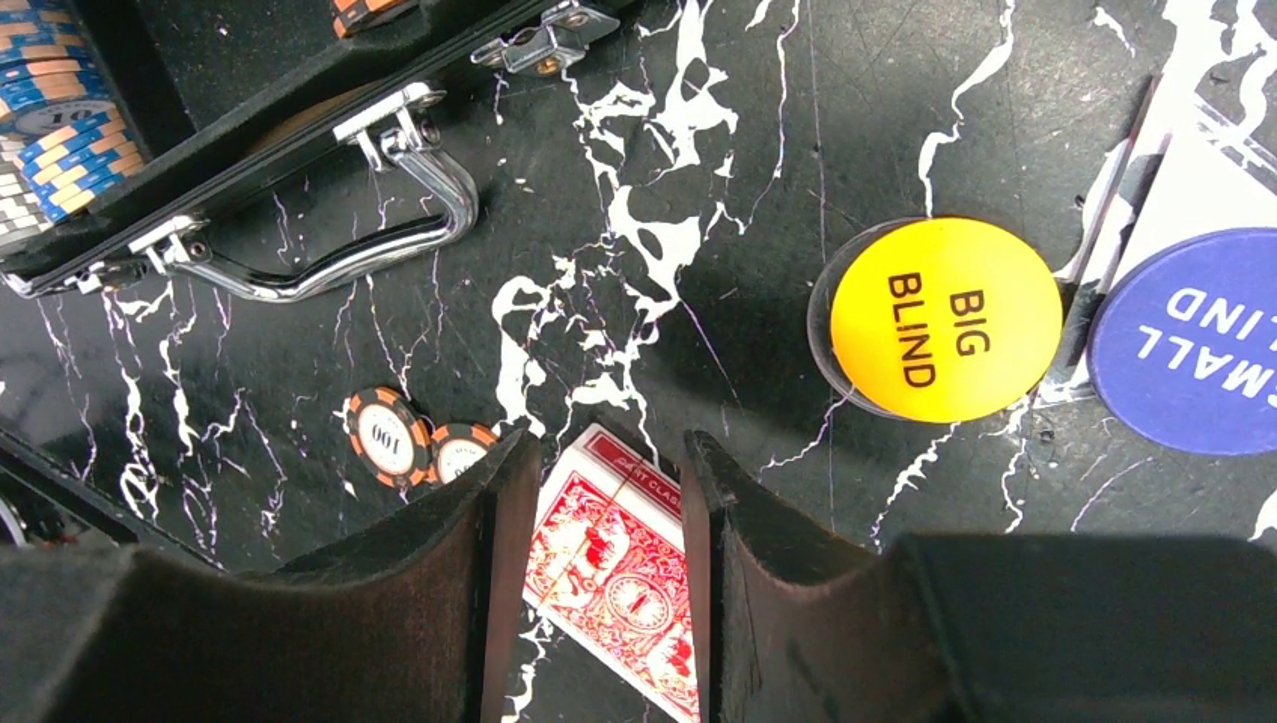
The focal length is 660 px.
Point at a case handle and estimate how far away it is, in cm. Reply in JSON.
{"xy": [362, 249], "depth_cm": 20.7}
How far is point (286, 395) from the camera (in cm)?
26.1
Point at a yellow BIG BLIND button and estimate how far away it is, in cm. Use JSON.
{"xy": [947, 320], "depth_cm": 14.8}
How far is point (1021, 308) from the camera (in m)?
0.141
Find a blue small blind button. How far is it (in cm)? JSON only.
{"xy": [1190, 339], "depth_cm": 13.1}
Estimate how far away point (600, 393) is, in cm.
20.3
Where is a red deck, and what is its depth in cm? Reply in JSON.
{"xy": [618, 579], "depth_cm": 20.2}
